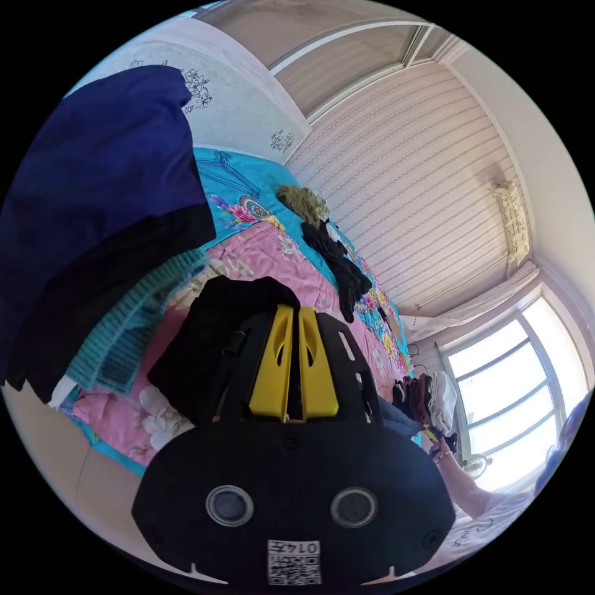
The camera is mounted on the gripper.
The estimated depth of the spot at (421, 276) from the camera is 188 centimetres.
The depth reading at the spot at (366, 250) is 190 centimetres.
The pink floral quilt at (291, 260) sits 69 centimetres from the camera.
